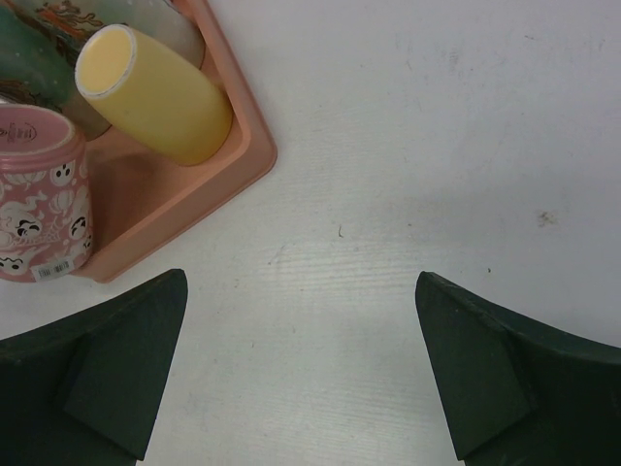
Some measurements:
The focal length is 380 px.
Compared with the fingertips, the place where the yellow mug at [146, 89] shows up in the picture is higher.
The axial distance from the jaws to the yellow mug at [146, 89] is 162 millimetres.
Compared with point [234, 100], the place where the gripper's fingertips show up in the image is lower.
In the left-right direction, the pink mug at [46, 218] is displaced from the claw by 194 millimetres to the left.
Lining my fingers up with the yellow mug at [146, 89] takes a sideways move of 110 millimetres to the left.
